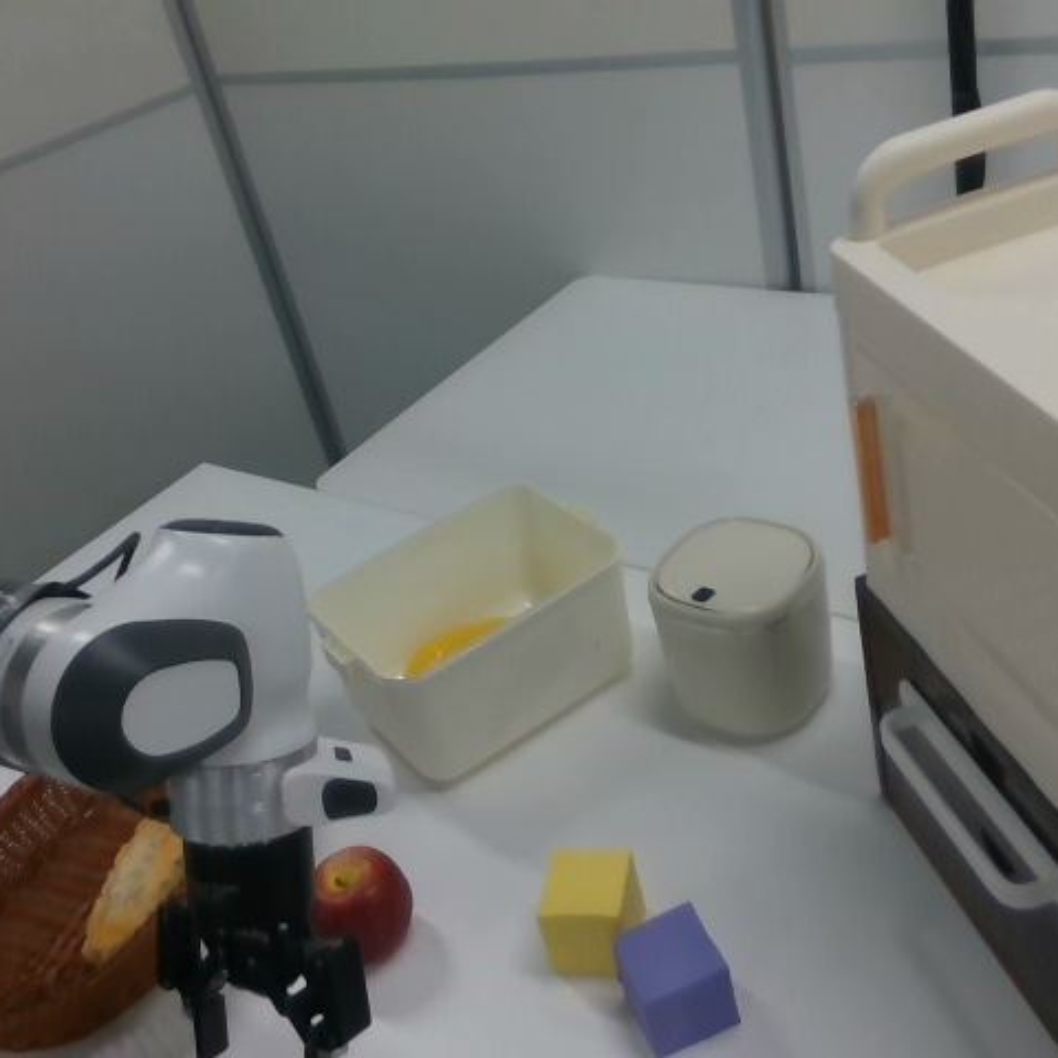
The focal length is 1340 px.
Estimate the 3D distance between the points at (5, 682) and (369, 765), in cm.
21.3
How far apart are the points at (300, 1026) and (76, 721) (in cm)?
25.3
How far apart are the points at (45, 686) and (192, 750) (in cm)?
8.2
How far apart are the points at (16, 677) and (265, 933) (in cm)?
22.5
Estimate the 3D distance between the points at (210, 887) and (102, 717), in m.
0.161
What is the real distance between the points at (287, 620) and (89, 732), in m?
0.134
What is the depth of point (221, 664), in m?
0.700
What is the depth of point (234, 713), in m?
0.710
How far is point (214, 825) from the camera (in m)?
0.749
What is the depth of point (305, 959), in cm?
79.8
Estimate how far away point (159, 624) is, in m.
0.687
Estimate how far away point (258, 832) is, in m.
0.754
